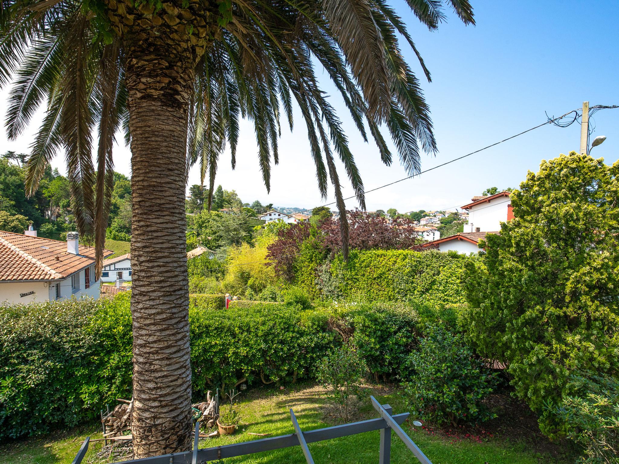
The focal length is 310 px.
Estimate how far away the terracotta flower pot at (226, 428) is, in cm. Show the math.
Endpoints: (217, 426), (236, 426)
True size ≈ 32.6 cm
Apparent size = 236 − 217 = 19 px
Distance from the camera = focal length × true size ÷ apparent size = 310 × 32.6 ÷ 19 = 531.9 cm
